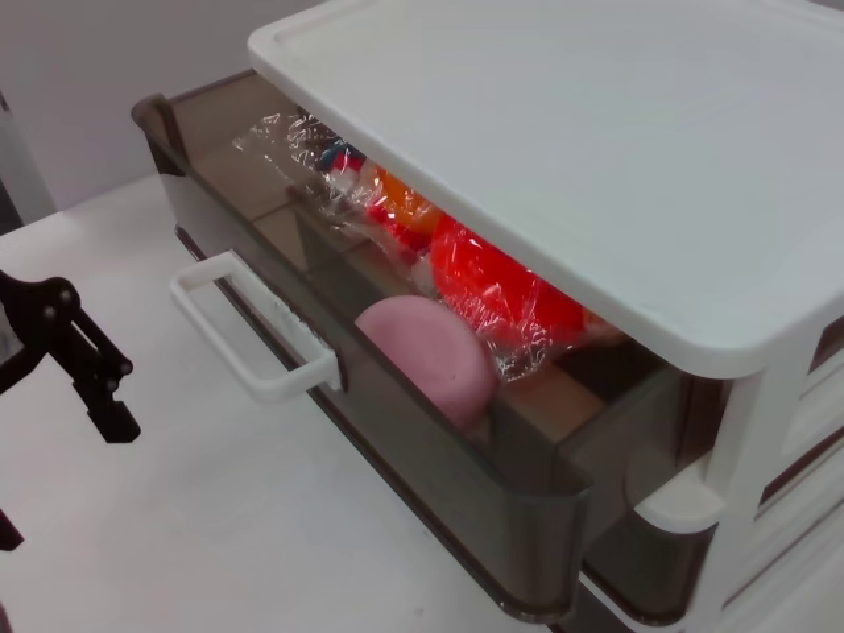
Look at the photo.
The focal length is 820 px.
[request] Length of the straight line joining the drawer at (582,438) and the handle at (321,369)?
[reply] roughly 11.8 centimetres
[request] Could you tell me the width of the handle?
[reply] The handle: about 3.8 centimetres.
